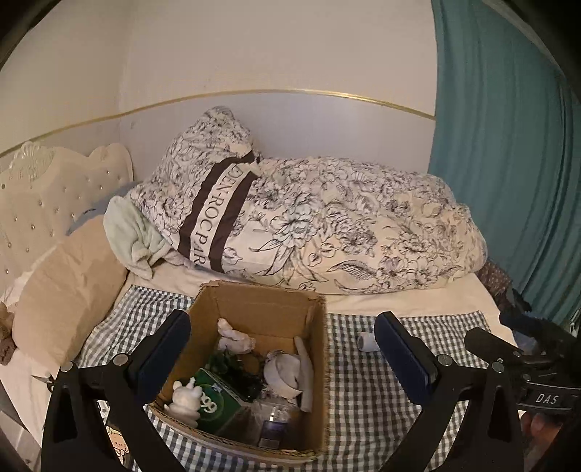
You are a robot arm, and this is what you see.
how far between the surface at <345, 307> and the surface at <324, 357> 28.6 cm
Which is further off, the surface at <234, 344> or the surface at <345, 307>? the surface at <345, 307>
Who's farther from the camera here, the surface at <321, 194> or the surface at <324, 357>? the surface at <321, 194>
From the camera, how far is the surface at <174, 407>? 22.2 cm
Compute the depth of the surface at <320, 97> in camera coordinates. 95.0 cm
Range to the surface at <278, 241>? 53.9 cm
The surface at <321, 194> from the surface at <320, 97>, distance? 69.7 cm
